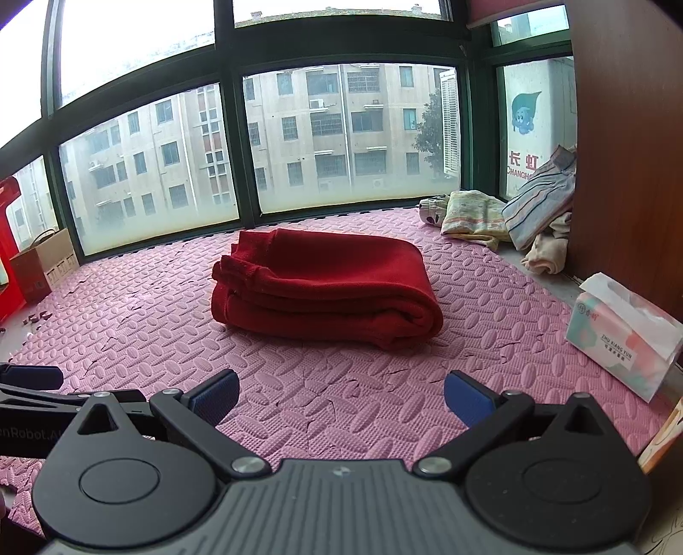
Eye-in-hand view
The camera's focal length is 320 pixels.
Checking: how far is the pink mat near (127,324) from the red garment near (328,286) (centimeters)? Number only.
32.3
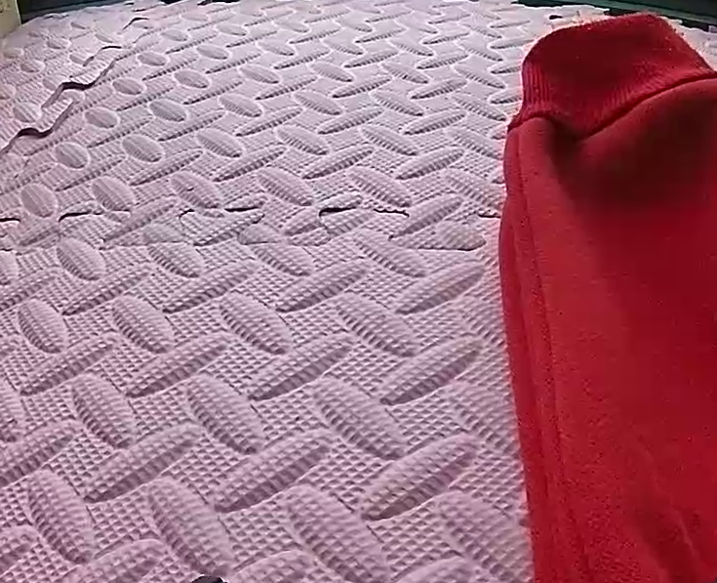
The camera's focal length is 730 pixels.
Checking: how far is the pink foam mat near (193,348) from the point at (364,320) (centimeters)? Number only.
5.4
